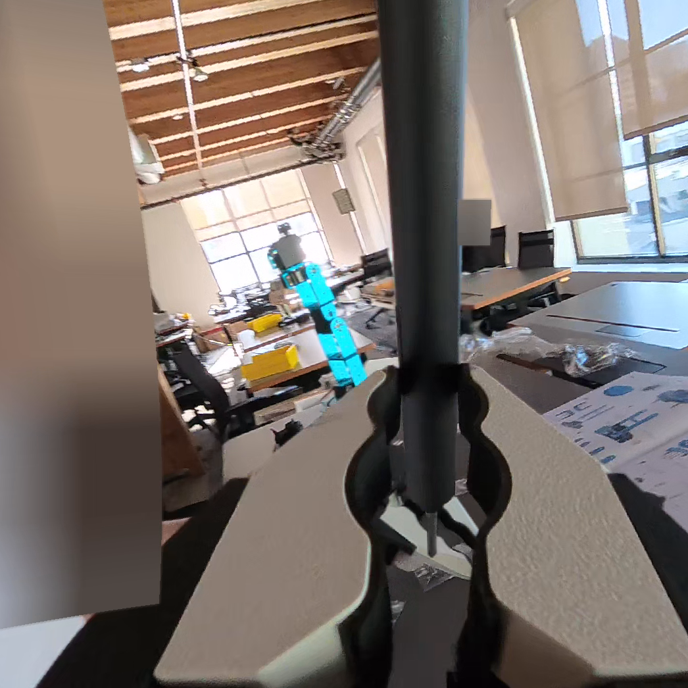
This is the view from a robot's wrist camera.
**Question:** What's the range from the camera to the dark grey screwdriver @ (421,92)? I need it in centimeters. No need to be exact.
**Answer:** 10 cm

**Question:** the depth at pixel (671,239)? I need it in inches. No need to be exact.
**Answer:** 172 in

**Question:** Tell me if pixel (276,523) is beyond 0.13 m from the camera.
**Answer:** no

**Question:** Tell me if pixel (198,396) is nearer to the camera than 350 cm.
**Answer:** no

